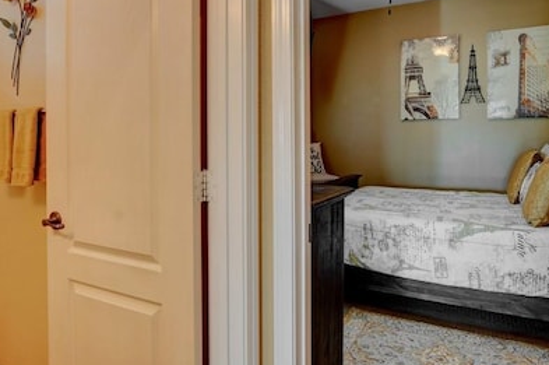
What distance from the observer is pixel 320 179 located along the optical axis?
14.8 feet

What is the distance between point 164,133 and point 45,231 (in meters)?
1.06

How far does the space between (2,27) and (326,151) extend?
397cm

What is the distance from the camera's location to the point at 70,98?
1562mm

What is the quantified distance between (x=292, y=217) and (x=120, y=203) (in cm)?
62

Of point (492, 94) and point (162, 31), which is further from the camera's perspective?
point (492, 94)

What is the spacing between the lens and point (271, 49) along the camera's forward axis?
127cm

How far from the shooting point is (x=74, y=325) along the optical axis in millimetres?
1662

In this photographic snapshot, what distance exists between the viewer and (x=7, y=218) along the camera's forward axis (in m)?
2.15

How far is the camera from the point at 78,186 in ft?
5.13

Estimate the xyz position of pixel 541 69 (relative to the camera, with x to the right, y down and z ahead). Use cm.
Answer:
(265, -114, 407)

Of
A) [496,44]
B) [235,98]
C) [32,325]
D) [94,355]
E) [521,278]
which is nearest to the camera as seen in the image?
[235,98]

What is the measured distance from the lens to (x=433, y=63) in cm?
455

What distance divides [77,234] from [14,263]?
0.83 metres

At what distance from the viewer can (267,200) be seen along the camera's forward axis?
1340 millimetres

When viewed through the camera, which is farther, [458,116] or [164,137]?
[458,116]

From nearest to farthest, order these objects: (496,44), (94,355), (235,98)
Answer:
(235,98) < (94,355) < (496,44)

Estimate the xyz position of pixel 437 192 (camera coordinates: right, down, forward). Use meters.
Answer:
(1.64, 0.08, 4.21)

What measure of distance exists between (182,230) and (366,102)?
4142 millimetres

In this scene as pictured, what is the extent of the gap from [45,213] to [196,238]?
107 cm

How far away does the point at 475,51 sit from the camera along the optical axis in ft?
14.3

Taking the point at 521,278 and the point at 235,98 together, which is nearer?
the point at 235,98

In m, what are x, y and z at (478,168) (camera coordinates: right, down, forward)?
(2.17, -0.17, 4.46)
